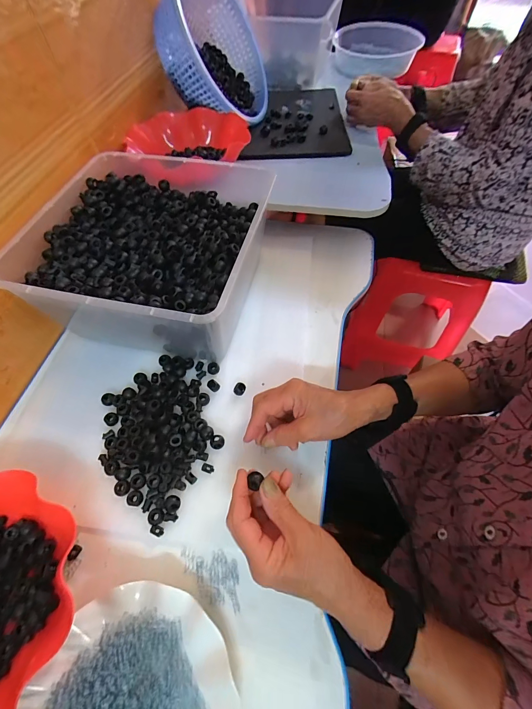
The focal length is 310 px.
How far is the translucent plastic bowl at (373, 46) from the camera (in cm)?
86.7
